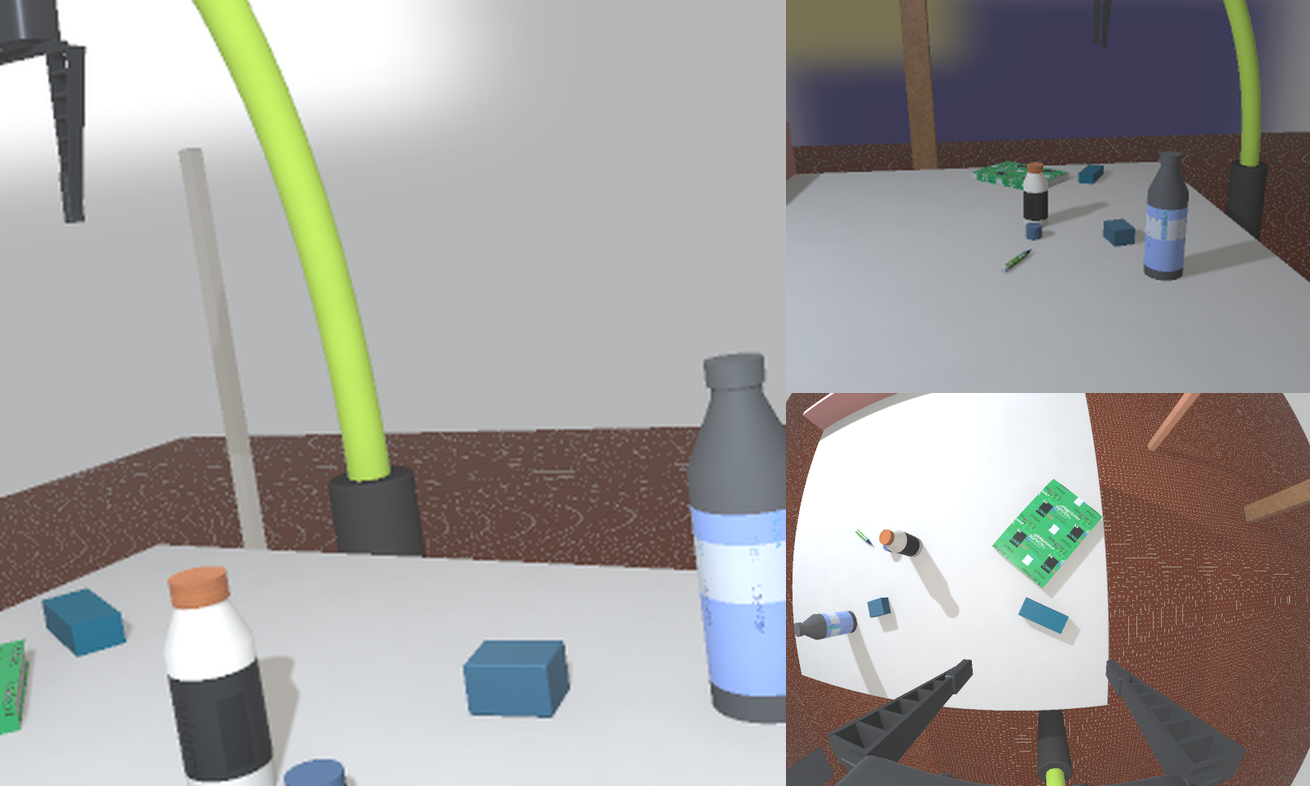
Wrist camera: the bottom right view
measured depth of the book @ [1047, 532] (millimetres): 463
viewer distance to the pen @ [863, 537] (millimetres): 459
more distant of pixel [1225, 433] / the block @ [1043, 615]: pixel [1225, 433]
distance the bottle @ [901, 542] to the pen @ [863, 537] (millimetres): 206
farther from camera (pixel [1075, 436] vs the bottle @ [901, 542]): pixel [1075, 436]
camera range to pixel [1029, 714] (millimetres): 1266
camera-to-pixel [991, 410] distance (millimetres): 481
